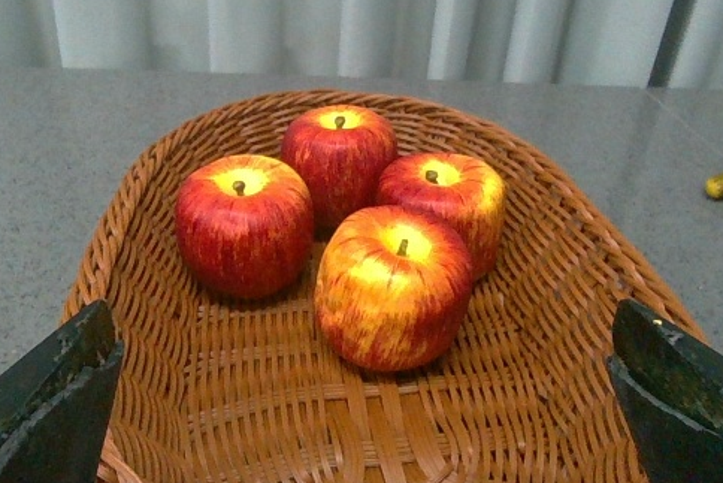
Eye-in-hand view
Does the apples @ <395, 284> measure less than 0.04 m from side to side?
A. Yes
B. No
B.
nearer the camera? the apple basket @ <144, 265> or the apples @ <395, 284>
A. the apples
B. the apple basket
A.
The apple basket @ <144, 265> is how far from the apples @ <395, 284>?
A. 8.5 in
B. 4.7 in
B.
